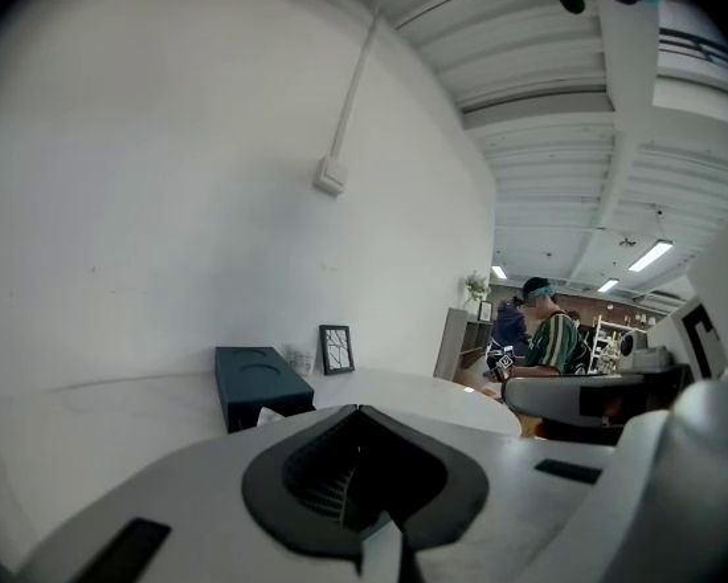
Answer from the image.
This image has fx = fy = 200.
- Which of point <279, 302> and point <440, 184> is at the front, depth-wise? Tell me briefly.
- Point <279, 302> is the nearer one.
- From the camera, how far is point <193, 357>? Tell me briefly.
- Around 361 millimetres.
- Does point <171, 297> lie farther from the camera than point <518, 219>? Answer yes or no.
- No
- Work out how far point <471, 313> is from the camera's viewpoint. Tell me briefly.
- Maybe 1596 millimetres.
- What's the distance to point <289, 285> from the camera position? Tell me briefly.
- The camera is 520 millimetres from point <289, 285>.
